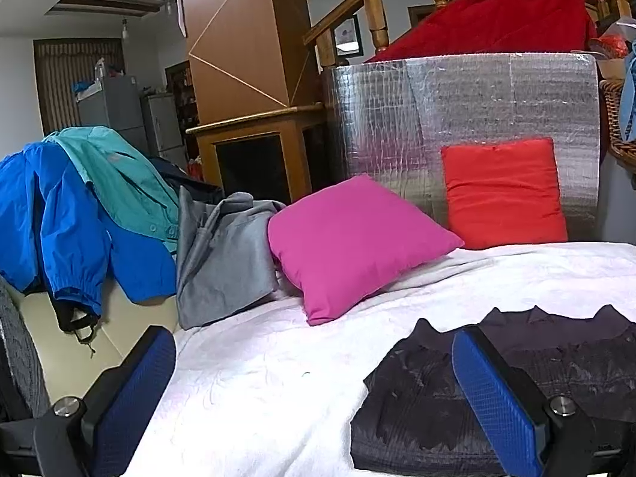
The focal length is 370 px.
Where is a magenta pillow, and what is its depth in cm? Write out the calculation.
Pixel: (349, 236)
Opposite edges: (287, 276), (412, 204)
Size in the image = √((412 - 287)² + (276 - 204)²) = 144 px
Physical size ≈ 35.6 cm
Distance = focal length · physical size / size in the image = 370 · 35.6 / 144 = 91.5 cm
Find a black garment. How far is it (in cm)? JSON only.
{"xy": [416, 424], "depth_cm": 40.0}
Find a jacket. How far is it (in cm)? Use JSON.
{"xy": [132, 191], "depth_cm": 84.8}
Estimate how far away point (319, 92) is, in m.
1.354
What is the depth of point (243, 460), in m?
0.446
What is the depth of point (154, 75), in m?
4.761
